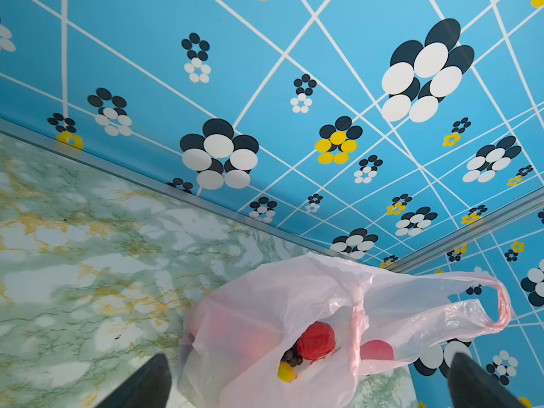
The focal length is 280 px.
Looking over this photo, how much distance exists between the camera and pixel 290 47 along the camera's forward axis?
43.1cm

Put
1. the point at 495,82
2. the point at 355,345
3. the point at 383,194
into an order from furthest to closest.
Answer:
1. the point at 383,194
2. the point at 495,82
3. the point at 355,345

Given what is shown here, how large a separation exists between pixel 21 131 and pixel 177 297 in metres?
0.346

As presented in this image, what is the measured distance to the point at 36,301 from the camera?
40.6cm

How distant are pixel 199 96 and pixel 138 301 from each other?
322 mm

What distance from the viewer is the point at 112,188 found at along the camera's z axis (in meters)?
0.538

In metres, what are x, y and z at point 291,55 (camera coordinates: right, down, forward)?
(0.034, -0.215, 0.440)

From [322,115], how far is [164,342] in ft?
1.456

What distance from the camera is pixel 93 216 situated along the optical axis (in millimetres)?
497

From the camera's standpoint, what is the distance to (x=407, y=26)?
16.01 inches

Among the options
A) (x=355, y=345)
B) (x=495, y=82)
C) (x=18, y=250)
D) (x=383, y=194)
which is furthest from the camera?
(x=383, y=194)

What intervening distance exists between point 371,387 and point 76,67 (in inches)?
33.13

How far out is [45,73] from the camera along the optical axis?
461 millimetres

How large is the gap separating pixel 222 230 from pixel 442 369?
0.738 metres

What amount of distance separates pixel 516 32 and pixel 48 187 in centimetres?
76.9

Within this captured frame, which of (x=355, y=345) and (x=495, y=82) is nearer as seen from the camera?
(x=355, y=345)

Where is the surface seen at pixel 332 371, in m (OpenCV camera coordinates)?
(0.045, 0.114, 0.203)

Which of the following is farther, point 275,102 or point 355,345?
point 275,102

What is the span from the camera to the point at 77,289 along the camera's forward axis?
0.437 metres

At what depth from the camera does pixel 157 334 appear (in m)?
0.466

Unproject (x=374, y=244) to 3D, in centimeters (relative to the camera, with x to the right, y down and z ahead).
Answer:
(33.5, 12.3, 88.1)

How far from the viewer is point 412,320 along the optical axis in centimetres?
38.7

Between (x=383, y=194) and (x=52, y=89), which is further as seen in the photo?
(x=383, y=194)
